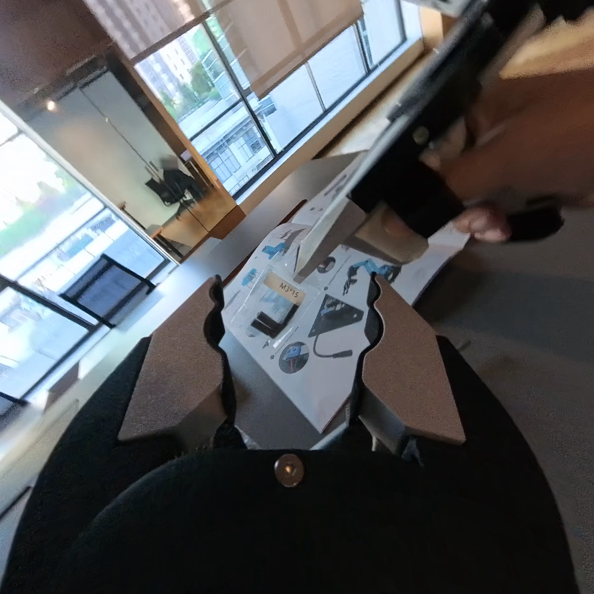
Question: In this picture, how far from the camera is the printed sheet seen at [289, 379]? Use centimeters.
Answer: approximately 23.8 centimeters

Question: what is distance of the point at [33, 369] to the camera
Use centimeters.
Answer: approximately 274.9 centimeters

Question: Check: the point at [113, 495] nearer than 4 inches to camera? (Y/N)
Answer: Y

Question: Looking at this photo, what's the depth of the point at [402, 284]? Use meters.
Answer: approximately 0.229 meters

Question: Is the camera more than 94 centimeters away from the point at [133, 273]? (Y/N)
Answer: Y

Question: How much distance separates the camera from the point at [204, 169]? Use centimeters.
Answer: approximately 260.8 centimeters

